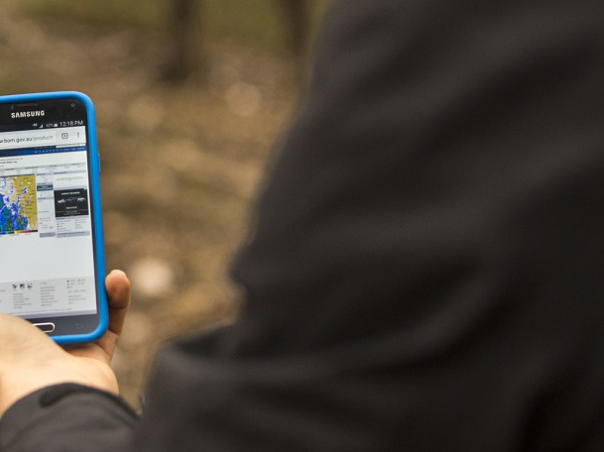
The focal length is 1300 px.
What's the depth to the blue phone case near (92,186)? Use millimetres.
Depth: 739 millimetres.
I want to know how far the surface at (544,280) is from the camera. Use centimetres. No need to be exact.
The camera is 44 centimetres from the surface at (544,280).
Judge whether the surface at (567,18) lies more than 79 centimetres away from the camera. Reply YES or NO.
NO
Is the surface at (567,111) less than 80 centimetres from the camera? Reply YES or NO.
YES
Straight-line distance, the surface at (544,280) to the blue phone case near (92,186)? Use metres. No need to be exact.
It comes to 0.35 metres.
